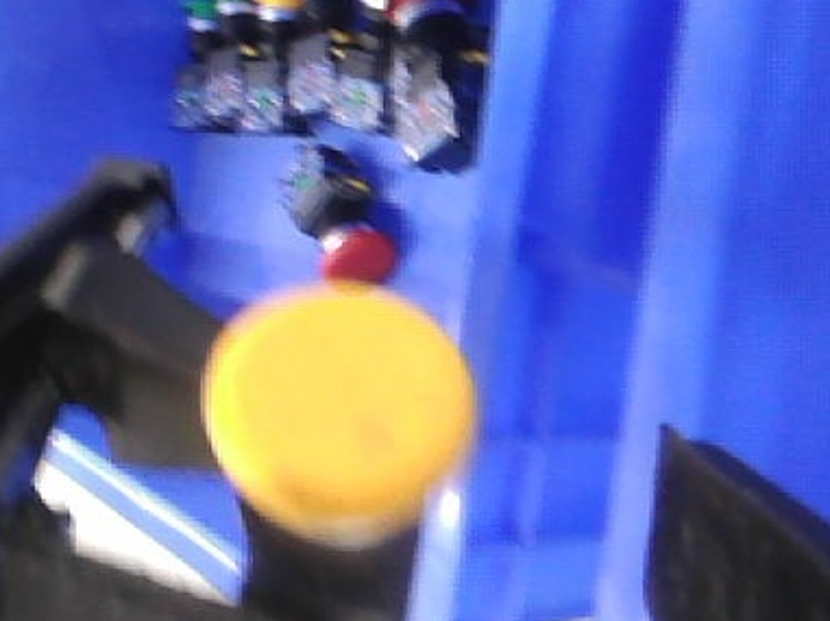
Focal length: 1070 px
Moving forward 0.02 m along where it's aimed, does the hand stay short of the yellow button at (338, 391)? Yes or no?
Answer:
yes
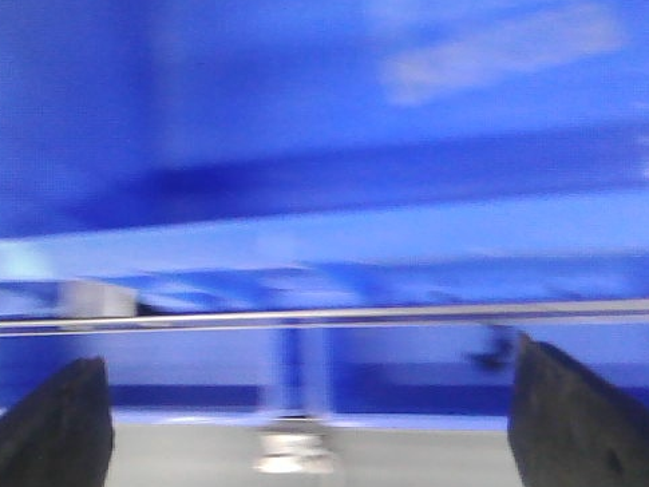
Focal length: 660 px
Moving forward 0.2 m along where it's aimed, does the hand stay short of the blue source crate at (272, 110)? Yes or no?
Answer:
yes
